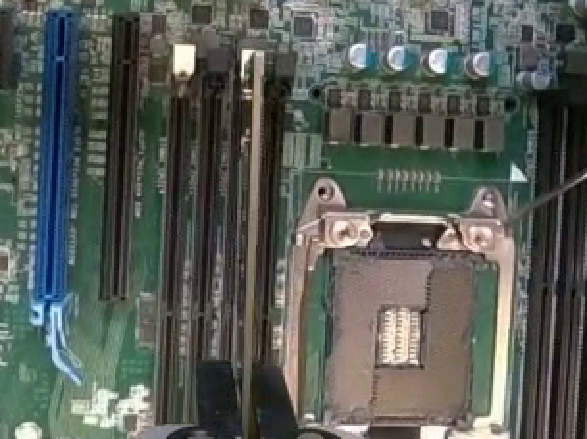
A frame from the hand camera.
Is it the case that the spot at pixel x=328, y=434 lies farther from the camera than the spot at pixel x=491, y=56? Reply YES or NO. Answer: NO.
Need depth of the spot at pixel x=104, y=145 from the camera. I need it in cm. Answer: 23.7 cm.
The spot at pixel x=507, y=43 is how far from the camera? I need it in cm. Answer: 26.3 cm.
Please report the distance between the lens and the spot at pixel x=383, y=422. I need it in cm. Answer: 26.5 cm.
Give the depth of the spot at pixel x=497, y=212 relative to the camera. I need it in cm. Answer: 26.8 cm.
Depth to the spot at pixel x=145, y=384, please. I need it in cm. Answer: 24.8 cm.
